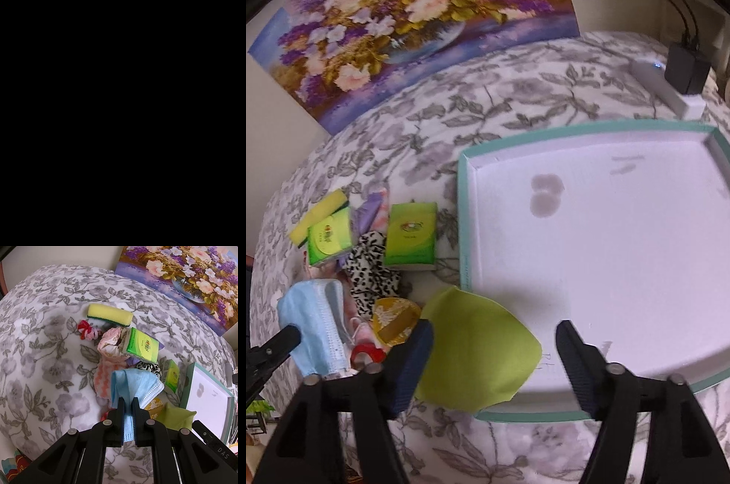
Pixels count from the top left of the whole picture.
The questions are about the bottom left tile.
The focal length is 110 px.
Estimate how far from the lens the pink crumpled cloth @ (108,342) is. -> about 0.192 meters
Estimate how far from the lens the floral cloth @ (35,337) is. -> about 0.213 meters
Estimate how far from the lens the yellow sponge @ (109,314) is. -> about 0.209 meters
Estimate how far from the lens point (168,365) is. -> about 0.219 meters
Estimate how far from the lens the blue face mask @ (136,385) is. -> about 0.123 meters
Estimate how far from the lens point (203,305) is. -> about 0.322 meters
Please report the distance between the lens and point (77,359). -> about 0.218 meters
